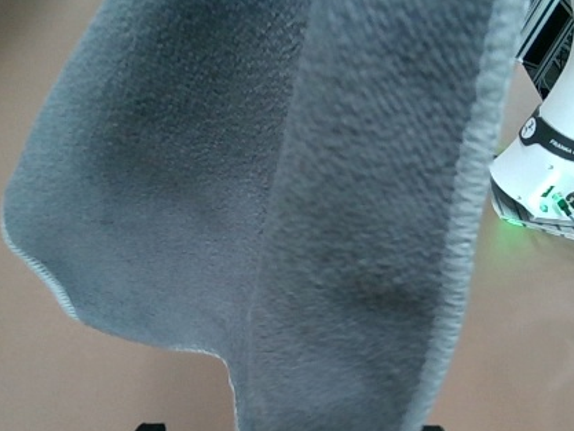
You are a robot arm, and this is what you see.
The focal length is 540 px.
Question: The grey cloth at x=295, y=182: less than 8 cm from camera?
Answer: No.

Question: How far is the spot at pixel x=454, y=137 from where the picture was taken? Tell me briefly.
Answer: 9.1 cm.

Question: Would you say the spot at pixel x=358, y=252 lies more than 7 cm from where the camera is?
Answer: Yes.

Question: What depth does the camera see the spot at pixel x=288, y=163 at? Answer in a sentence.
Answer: Its depth is about 11.3 cm.

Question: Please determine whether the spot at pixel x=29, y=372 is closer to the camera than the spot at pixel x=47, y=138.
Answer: No.

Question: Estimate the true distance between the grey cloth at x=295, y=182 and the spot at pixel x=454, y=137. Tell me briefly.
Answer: 3.5 cm or so.

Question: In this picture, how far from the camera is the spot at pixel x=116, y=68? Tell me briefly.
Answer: Around 14.4 cm.

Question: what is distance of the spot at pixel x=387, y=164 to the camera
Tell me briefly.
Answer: 10.0 cm or so.

